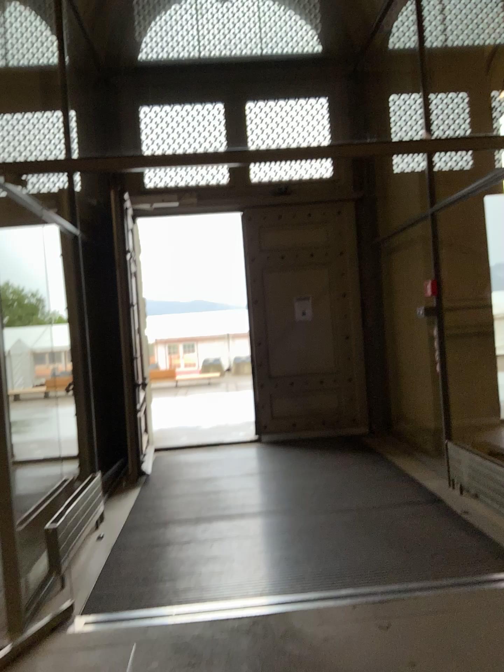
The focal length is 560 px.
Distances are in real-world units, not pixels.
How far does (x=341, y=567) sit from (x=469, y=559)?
0.75 m

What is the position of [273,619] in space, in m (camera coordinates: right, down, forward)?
(0.10, 1.39, 2.74)

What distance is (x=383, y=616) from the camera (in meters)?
2.69

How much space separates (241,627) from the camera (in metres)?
2.70

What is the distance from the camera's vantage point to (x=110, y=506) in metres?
4.86

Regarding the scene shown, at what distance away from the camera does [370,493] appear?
15.1ft

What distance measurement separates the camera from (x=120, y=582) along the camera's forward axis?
331cm

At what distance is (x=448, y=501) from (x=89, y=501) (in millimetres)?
2663

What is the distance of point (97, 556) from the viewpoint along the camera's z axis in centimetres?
375

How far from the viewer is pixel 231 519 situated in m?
4.23

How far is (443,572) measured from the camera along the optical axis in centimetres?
311

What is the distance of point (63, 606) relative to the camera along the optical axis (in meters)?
3.07

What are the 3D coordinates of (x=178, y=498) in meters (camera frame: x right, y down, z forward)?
(-0.64, 1.42, 4.85)

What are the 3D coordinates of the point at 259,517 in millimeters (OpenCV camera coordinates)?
(52, 1380, 4246)
